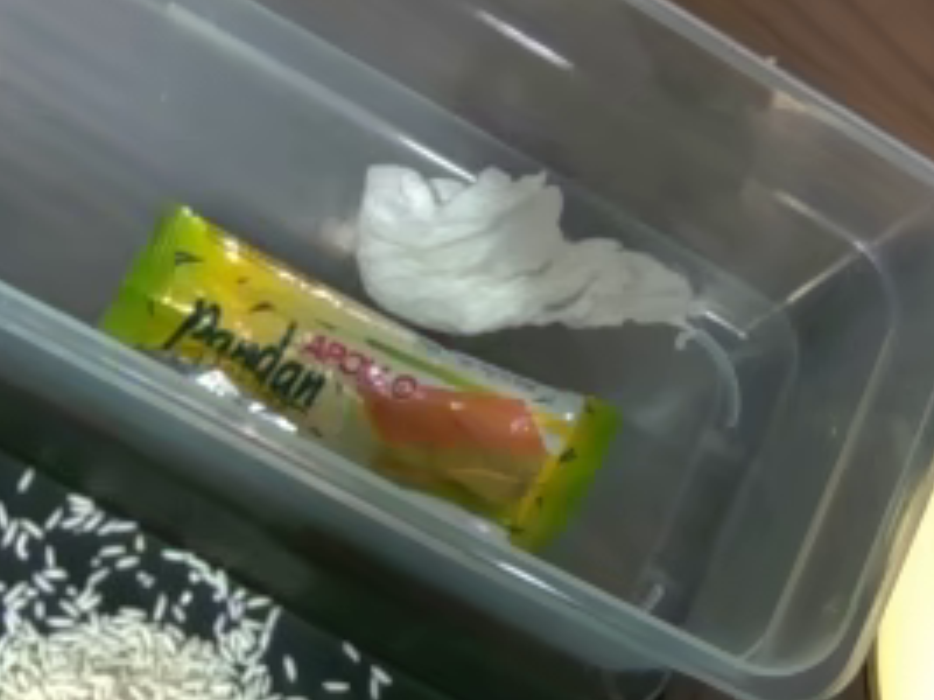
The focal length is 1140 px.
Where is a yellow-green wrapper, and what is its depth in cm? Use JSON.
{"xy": [453, 425], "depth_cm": 30.9}
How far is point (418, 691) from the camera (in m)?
0.312
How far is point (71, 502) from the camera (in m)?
0.299
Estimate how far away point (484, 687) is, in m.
0.310
